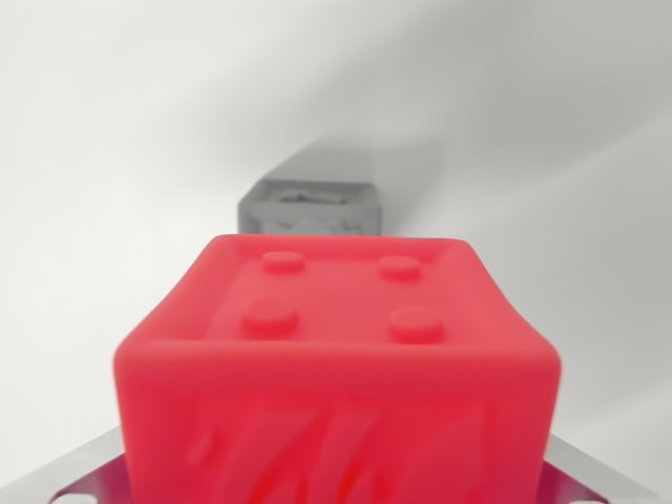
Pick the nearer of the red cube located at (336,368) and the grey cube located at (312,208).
red cube
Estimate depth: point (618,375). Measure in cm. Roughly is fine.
28
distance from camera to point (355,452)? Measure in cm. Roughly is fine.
7
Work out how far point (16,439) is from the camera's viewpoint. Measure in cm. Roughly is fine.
29
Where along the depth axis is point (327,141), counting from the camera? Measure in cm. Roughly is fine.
24
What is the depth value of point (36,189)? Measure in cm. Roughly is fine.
25
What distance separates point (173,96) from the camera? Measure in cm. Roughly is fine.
24
